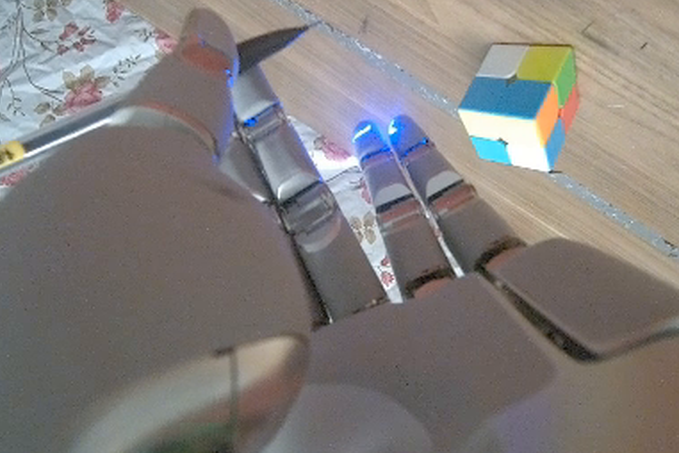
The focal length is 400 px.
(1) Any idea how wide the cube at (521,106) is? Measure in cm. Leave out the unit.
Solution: 6.6
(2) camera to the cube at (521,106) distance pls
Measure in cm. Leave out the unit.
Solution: 22.3
